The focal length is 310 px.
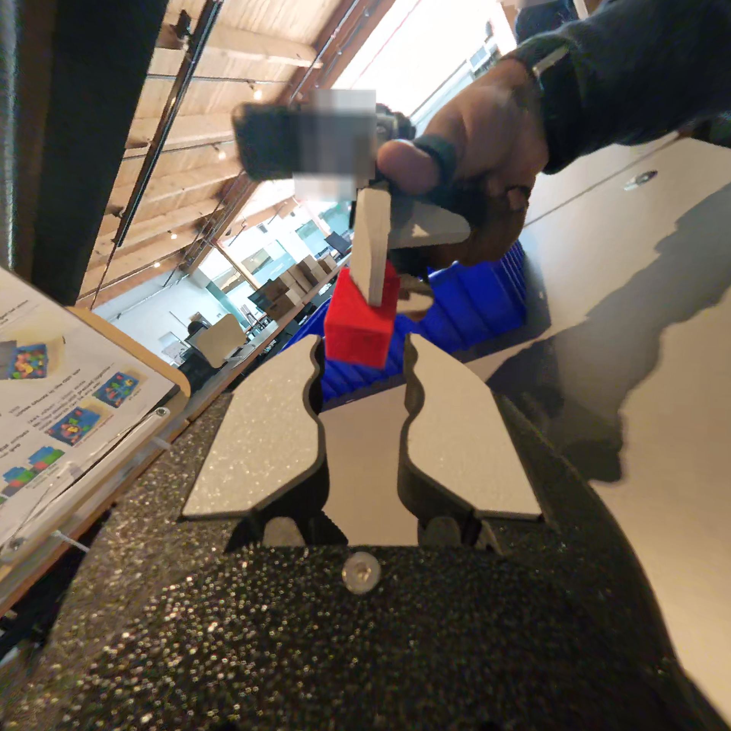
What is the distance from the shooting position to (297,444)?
2.99 inches

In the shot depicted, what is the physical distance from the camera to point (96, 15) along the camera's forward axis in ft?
5.58

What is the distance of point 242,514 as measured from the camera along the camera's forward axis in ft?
0.20

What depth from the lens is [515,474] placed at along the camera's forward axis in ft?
0.23

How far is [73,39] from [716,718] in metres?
3.20

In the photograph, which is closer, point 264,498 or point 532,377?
point 264,498

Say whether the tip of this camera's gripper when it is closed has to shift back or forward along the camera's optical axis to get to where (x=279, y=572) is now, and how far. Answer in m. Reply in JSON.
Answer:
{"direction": "back", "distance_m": 0.094}

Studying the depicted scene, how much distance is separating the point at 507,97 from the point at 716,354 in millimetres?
194

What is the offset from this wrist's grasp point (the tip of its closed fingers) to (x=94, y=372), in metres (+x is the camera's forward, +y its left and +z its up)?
(0.295, 0.386, -0.022)

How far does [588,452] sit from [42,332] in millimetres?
639

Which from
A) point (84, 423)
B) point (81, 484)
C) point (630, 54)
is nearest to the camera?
point (630, 54)

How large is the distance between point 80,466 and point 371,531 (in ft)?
1.30

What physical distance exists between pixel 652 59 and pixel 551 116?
67 mm

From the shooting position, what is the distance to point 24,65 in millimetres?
1817

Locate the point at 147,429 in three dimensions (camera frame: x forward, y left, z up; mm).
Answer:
(435, 310, -90)

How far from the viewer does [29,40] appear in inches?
68.78

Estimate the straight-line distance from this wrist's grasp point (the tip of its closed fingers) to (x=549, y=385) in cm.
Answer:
18.1

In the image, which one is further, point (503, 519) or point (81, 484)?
point (81, 484)

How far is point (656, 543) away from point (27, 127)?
3.65m

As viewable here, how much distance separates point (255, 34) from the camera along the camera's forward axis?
149.48 inches

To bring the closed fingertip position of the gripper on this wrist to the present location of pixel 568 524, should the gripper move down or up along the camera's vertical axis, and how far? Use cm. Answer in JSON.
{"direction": "down", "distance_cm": 4.2}

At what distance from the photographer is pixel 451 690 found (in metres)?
0.04

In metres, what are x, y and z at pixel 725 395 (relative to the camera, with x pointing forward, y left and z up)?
(0.164, -0.192, -0.016)

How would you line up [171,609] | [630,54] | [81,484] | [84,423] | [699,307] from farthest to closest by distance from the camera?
[84,423]
[81,484]
[699,307]
[630,54]
[171,609]

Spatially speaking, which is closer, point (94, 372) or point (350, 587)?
point (350, 587)

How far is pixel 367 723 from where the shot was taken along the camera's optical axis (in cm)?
3.6

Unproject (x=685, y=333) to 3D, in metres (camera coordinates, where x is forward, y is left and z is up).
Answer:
(0.204, -0.213, 0.021)
